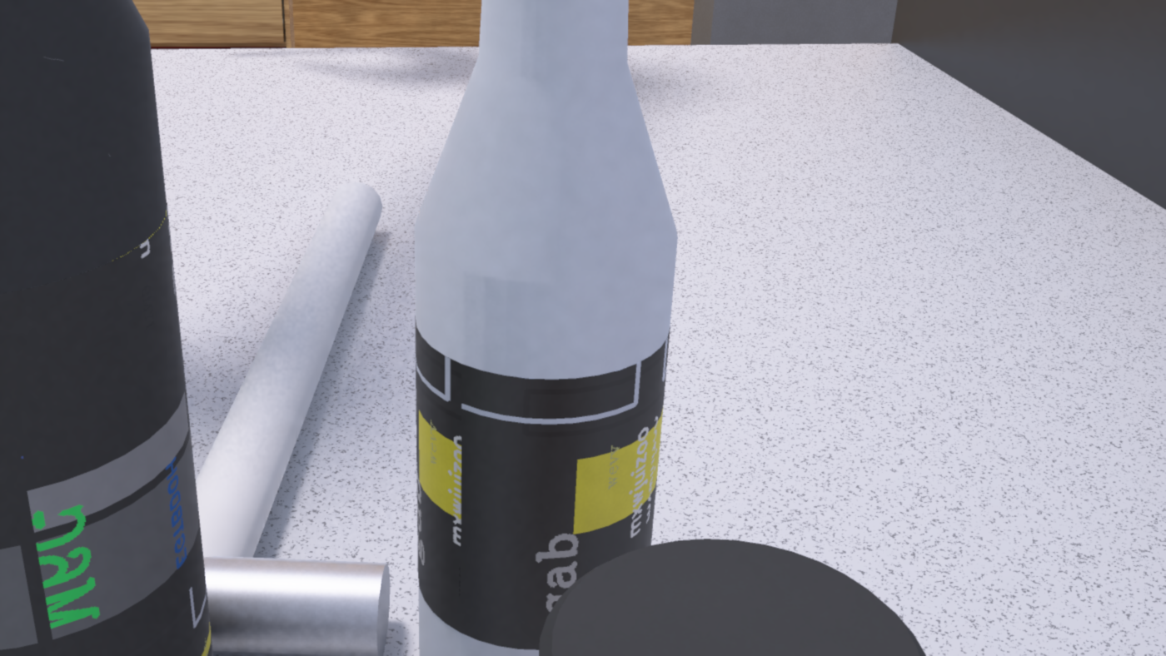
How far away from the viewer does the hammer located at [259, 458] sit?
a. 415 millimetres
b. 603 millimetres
a.
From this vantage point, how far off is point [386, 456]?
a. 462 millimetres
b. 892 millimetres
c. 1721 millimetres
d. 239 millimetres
a.
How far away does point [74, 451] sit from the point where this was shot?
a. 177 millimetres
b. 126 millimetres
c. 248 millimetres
c.
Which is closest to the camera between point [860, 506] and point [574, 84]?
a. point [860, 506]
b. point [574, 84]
b.
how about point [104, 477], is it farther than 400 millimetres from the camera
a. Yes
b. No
b.
